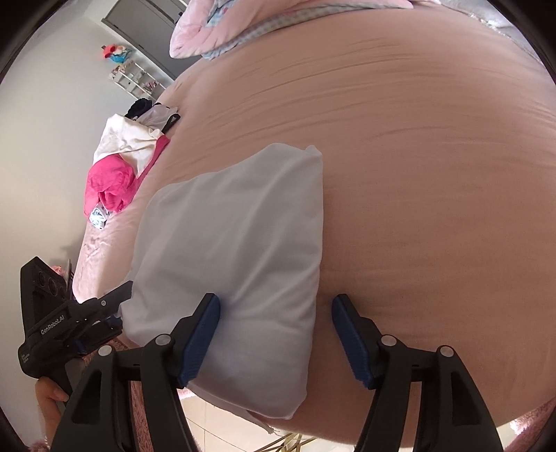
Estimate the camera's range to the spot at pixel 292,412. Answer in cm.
About 8.7 cm from the camera.
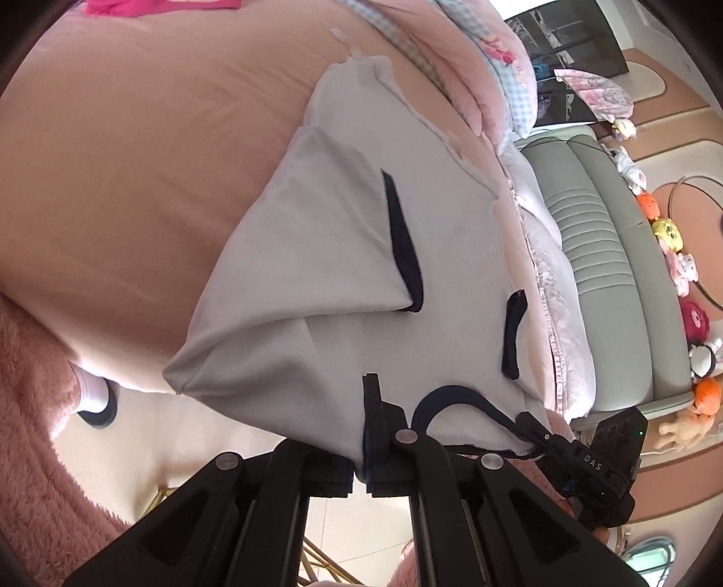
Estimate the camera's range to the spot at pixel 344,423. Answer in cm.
About 8.1 cm from the camera.
